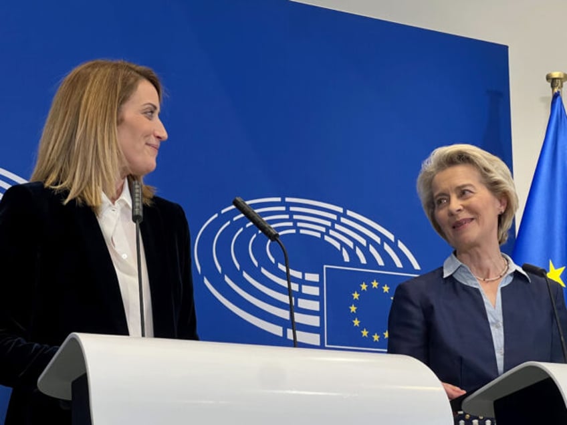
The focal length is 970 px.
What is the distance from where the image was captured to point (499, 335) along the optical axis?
284 cm

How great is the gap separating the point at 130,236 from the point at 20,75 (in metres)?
1.11

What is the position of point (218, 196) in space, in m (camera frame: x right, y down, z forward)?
(-0.24, -0.06, 3.63)

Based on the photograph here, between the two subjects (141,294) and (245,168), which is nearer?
(141,294)

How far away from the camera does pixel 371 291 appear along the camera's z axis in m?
3.85

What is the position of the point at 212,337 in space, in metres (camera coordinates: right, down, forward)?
(-0.25, 0.44, 3.45)

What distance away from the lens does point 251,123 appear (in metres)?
3.81

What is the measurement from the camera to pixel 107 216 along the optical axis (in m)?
2.53

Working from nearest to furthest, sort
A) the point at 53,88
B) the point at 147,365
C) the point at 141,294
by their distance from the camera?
the point at 147,365 → the point at 141,294 → the point at 53,88

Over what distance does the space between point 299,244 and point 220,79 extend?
2.35 ft

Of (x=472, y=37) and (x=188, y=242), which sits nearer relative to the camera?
(x=188, y=242)

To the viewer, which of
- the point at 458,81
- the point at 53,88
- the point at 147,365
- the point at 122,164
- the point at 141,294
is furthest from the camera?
the point at 458,81

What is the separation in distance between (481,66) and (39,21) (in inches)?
79.8

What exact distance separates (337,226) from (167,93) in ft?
2.79

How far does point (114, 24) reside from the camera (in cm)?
361

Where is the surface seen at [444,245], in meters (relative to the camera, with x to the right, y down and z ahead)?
(0.68, 0.14, 4.11)

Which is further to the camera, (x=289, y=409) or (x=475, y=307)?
(x=475, y=307)

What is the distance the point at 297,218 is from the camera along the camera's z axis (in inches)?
149

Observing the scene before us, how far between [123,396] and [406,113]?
114 inches

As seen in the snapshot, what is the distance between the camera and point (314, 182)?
3881 millimetres

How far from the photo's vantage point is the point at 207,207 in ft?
11.8

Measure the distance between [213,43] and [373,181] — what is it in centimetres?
86

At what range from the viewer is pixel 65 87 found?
8.89 feet
